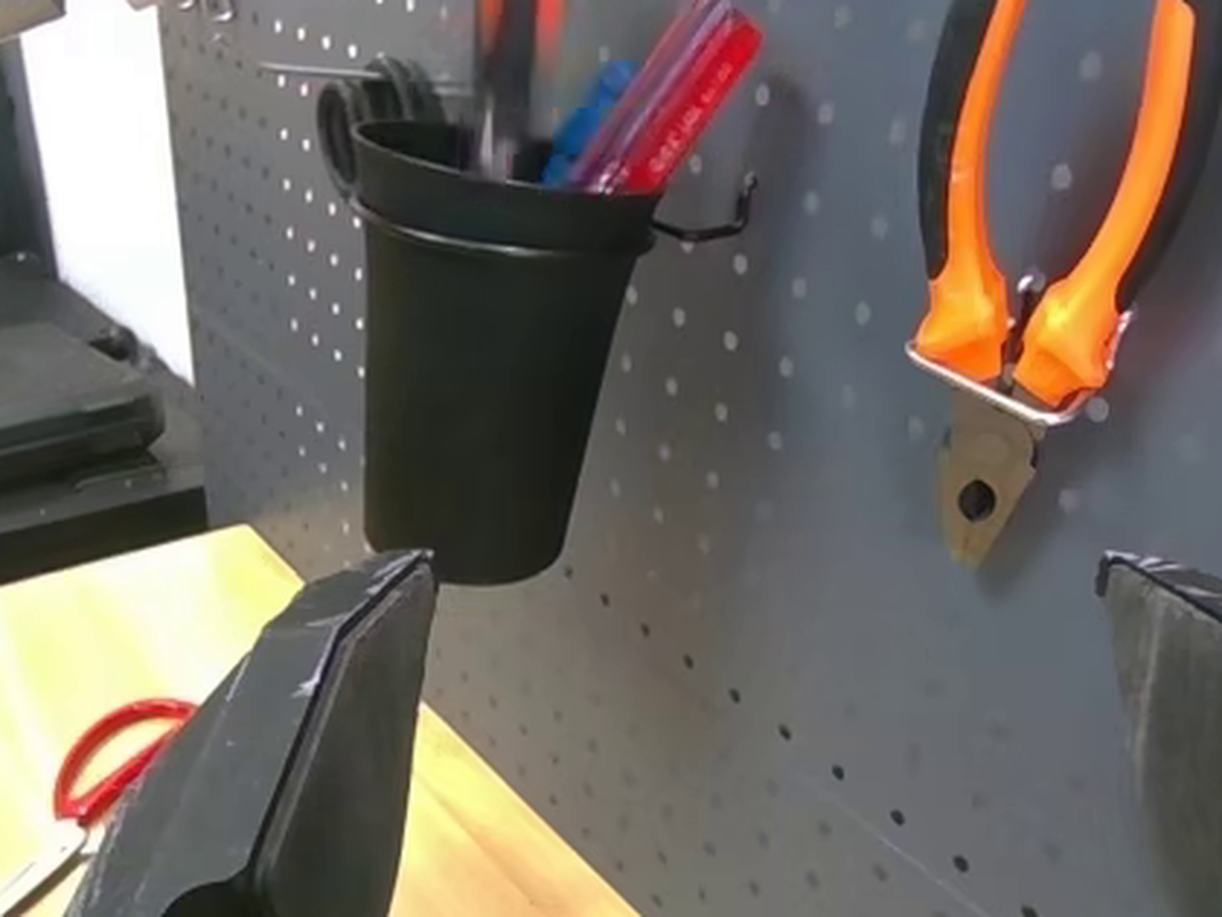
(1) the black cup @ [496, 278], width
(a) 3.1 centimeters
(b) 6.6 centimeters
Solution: b
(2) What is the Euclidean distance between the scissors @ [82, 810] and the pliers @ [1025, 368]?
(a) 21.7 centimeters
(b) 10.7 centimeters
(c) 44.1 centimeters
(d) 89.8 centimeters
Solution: c
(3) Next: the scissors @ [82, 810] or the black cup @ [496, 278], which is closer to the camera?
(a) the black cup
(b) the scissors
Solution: a
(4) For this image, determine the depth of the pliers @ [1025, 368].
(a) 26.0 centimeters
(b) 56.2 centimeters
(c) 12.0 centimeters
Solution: a
